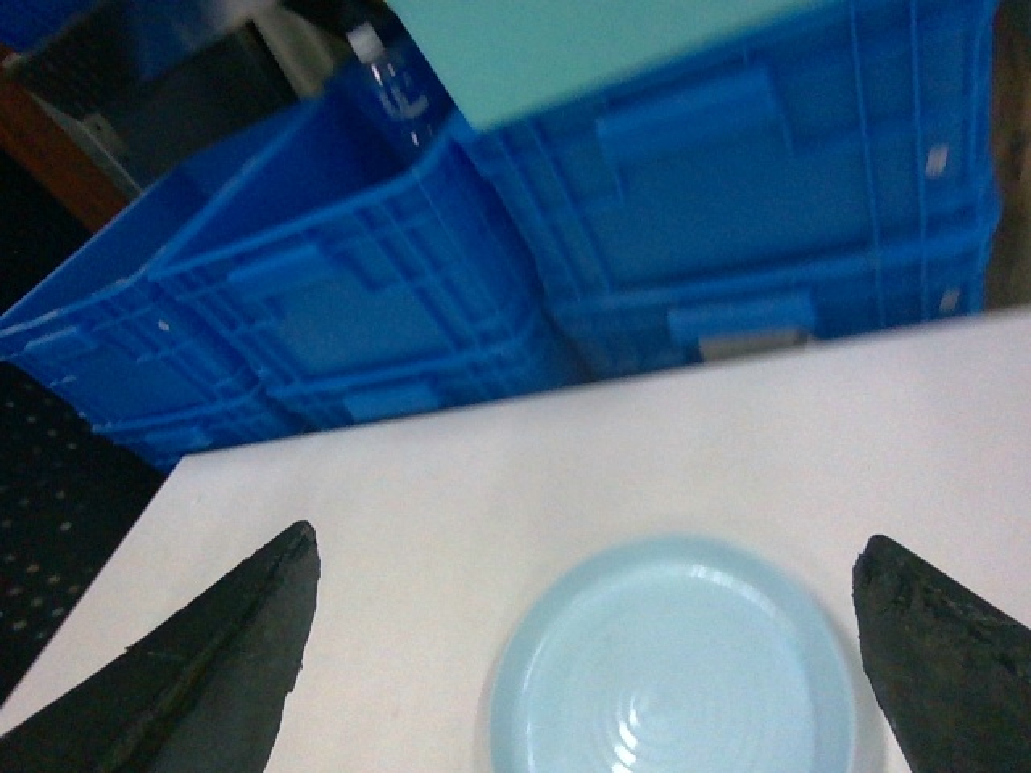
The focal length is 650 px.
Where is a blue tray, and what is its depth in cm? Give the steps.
Position in the image: (677, 667)
Opposite edges: (503, 654), (844, 654)
Size in pixels = 844 - 503 = 341 px
Physical size ≈ 19.2 cm
Depth = focal length · physical size / size in pixels = 650 · 19.2 / 341 = 36.6 cm
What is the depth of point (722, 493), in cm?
41.3
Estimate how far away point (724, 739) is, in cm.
31.7
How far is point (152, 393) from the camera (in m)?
0.72
